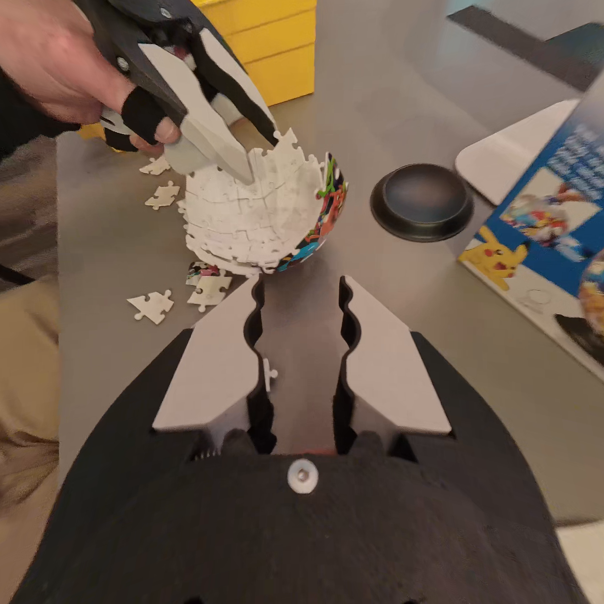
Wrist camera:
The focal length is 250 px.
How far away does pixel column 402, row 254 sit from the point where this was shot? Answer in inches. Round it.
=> 9 in
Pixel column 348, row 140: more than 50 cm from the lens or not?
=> Nope
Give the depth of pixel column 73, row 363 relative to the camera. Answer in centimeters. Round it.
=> 21 cm
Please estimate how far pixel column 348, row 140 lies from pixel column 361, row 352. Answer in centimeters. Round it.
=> 29 cm
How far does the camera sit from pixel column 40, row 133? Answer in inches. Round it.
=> 8 in
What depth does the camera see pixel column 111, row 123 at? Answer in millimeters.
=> 210 mm
